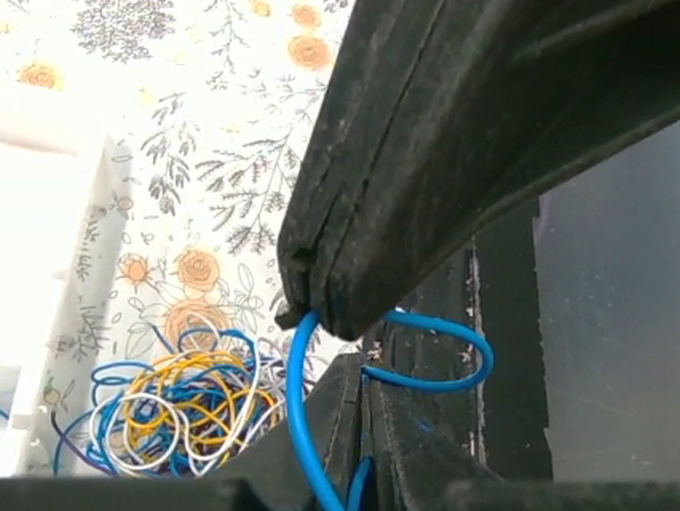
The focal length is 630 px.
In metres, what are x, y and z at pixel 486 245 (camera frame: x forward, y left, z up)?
(0.490, -0.115, 0.008)

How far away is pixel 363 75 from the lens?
7.1 centimetres

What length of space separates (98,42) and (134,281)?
19.2 centimetres

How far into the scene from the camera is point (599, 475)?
0.426 metres

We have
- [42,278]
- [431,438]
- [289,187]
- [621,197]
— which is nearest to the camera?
[431,438]

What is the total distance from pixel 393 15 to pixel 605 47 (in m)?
0.047

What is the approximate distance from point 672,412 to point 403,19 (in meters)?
0.496

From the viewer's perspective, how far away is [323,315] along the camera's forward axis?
0.074 metres

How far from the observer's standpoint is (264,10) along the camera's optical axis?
535 mm

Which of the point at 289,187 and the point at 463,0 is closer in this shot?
the point at 463,0

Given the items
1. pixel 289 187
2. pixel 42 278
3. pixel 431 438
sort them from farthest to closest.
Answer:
pixel 289 187, pixel 42 278, pixel 431 438

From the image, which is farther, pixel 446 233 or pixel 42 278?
pixel 42 278

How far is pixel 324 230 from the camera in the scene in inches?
2.84

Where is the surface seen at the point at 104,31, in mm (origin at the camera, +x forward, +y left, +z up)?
(477, 172, 164)

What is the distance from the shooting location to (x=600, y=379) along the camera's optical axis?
0.464m

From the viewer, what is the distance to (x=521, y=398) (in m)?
0.436

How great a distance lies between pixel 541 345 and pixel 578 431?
0.068m

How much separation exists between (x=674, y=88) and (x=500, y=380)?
35.9cm

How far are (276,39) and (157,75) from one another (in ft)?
0.352

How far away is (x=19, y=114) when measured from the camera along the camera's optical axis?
0.390 m

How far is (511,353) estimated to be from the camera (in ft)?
1.477

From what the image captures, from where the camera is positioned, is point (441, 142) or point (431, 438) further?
point (431, 438)

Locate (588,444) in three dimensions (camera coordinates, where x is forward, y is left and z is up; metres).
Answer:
(0.434, -0.179, -0.136)
